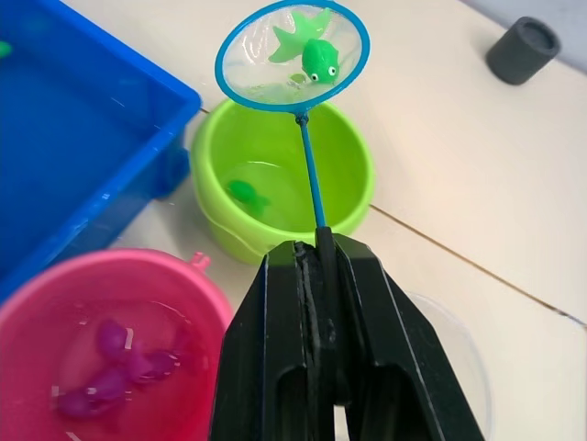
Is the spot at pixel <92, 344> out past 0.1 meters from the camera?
yes

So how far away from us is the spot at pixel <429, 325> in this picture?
The estimated depth of the spot at pixel <429, 325> from the camera is 0.063 meters.

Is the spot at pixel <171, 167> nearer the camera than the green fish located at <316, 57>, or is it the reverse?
Depth-wise, of the spot at pixel <171, 167> and the green fish located at <316, 57>, the nearer is the green fish located at <316, 57>.

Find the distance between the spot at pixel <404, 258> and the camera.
In camera coordinates, the spot at pixel <404, 258> has a depth of 0.296 meters.

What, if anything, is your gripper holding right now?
My gripper is holding the handle of a small blue net with a green toy fish in it.

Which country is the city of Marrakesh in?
Morocco

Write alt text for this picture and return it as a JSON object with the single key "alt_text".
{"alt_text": "A black gripper holds a small blue net with a green toy fish above colourful plastic buckets on a pale table."}

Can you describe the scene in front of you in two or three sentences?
A pale tabletop holds a blue plastic bin, a lime-green bucket and a pink bucket, with toy fish in and around them. Purple toys sit in the pink bucket, and a green one is in the lime-green bucket. A short dark cylinder stands on the table towards the upper right.

